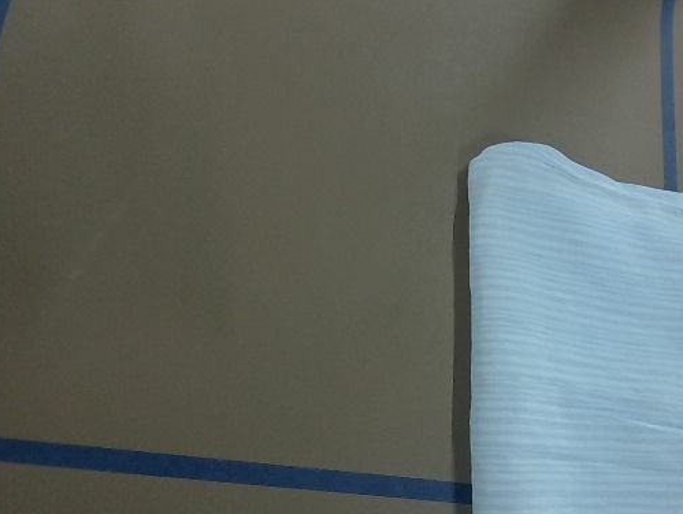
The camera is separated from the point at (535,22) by 40.3 centimetres.
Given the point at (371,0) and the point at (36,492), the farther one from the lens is the point at (371,0).
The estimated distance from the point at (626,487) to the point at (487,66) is 25.3 centimetres.
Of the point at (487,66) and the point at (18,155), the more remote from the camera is the point at (487,66).
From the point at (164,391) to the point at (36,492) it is 6.5 centimetres.
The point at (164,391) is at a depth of 29.8 centimetres.
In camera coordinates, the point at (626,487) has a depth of 32.8 centimetres.
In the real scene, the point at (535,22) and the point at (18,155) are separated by 31.0 centimetres, point to point.
